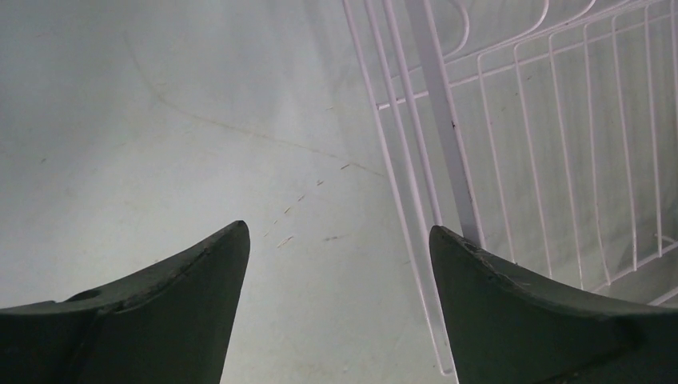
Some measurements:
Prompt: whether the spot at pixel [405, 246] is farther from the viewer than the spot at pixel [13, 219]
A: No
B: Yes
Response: B

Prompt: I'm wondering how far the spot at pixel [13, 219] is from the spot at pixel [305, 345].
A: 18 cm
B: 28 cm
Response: A

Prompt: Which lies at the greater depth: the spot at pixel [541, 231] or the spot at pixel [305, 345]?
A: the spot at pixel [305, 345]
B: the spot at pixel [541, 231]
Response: B

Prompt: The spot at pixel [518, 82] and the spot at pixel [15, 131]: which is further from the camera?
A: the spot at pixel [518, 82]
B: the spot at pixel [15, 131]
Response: A

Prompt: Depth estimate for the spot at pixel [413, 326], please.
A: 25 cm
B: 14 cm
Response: A

